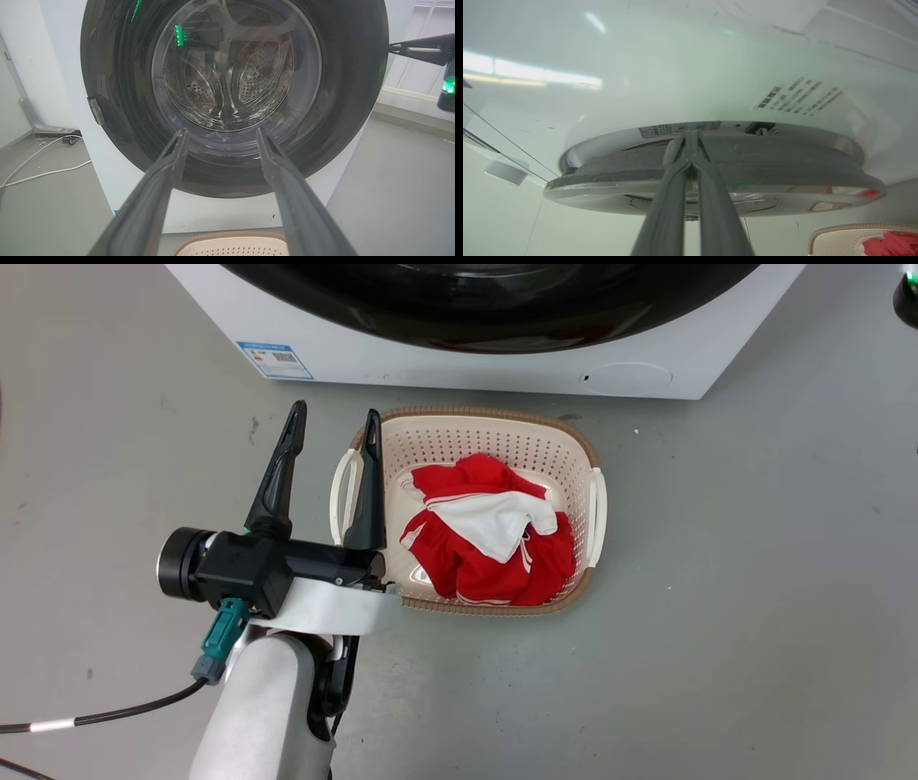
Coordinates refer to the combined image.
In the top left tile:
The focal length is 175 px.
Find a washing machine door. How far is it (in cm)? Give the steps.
Pixel: (117, 89)
Edge pixels: (88, 99), (375, 99)
Size in the image = 375 - 88 = 287 px
Real size: about 49.2 cm
Distance from the camera = focal length * real size / size in the image = 175 * 49.2 / 287 = 30.0 cm
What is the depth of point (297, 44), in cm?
32.0
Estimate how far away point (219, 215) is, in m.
0.49
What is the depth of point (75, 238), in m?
0.52
